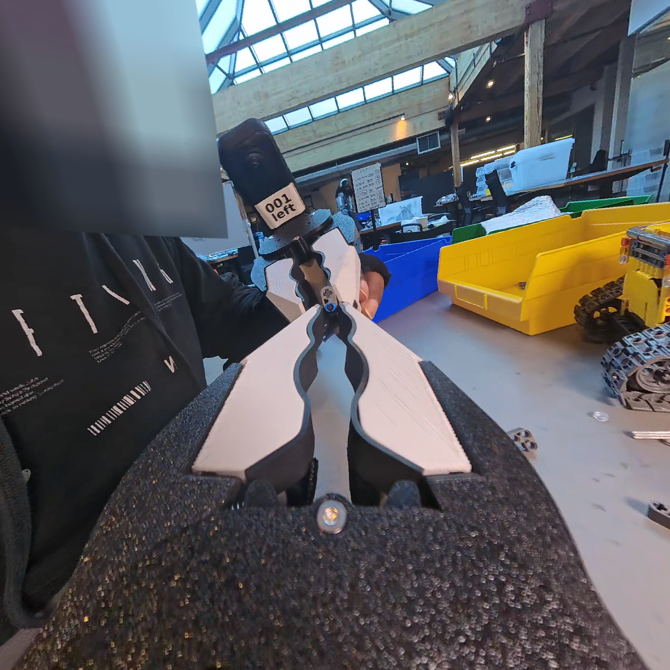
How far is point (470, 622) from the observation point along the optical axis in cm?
4.0

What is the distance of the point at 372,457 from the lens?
70mm

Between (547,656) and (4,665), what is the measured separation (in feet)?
0.906

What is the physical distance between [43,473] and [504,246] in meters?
0.636

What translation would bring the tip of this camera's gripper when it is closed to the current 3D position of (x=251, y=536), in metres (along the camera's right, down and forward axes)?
(-0.015, 0.049, -0.104)

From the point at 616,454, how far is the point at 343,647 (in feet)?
0.781

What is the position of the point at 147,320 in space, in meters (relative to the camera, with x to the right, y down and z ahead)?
(-0.186, -0.014, 0.279)

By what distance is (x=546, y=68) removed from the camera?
16.076 feet

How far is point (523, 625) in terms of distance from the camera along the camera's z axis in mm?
40

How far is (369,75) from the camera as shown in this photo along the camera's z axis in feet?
13.420

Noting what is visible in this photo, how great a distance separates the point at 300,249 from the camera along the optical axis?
0.770 ft

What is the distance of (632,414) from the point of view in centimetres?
21.0

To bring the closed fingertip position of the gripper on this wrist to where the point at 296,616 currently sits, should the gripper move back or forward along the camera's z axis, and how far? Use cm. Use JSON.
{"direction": "back", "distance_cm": 11.2}

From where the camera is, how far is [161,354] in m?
0.282

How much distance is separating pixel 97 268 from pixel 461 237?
0.753 meters

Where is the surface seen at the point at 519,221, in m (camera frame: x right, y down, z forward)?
(0.400, -0.246, 0.610)

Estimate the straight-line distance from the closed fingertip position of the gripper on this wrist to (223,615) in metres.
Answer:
0.126

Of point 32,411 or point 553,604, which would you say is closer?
point 553,604

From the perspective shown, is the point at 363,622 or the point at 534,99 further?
the point at 534,99

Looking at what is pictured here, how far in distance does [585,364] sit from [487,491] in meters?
0.303

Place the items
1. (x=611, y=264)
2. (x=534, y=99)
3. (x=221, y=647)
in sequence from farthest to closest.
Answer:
(x=534, y=99) > (x=611, y=264) > (x=221, y=647)

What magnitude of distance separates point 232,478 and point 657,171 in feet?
21.341

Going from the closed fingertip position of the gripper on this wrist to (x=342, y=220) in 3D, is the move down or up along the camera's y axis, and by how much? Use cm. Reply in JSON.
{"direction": "up", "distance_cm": 7.9}

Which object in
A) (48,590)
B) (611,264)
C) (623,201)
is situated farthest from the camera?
(623,201)

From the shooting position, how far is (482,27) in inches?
145.93

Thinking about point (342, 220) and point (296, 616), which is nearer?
point (296, 616)

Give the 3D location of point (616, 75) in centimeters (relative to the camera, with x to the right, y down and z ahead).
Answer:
(457.0, -420.2, 455.9)
